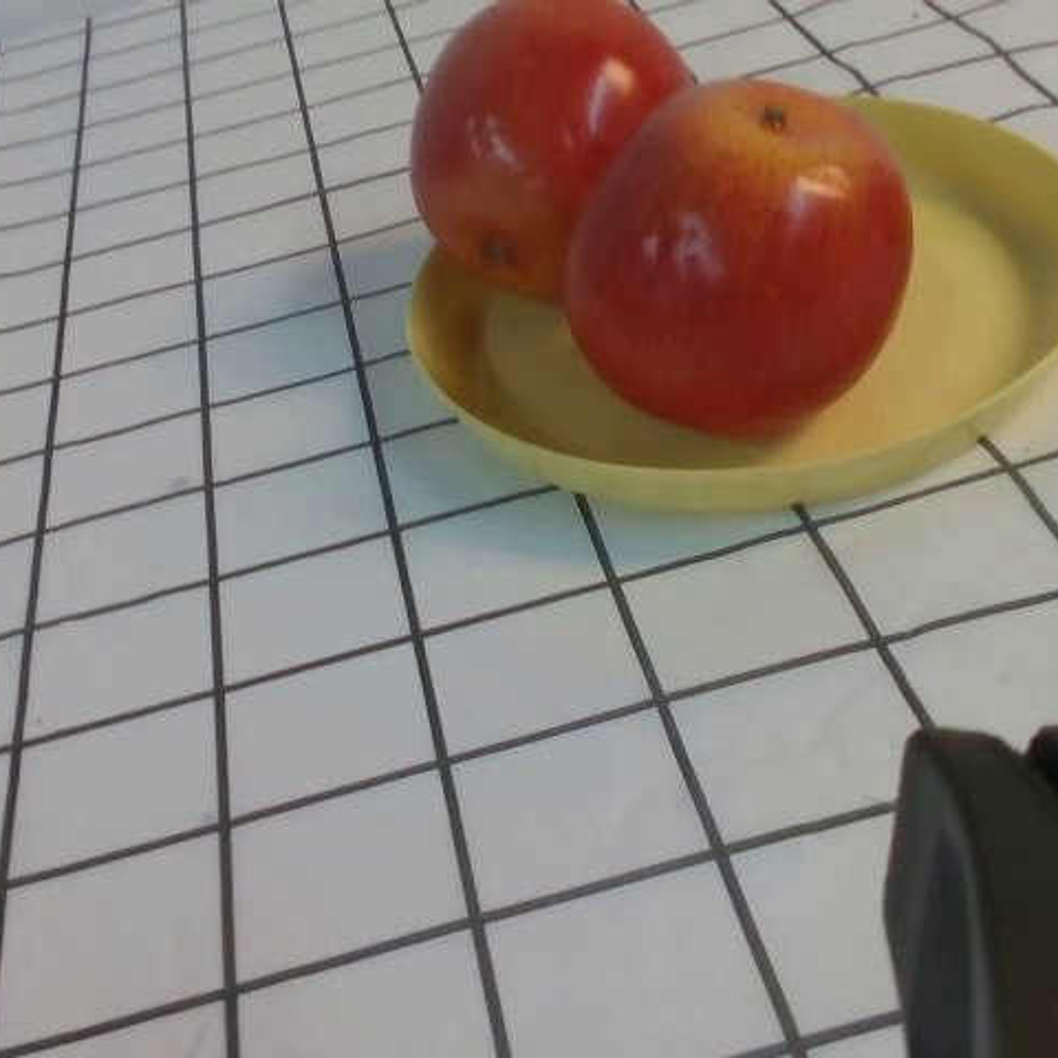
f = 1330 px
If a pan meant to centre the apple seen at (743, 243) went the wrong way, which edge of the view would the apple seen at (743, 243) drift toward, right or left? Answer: right
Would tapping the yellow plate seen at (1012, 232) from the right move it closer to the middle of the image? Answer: yes
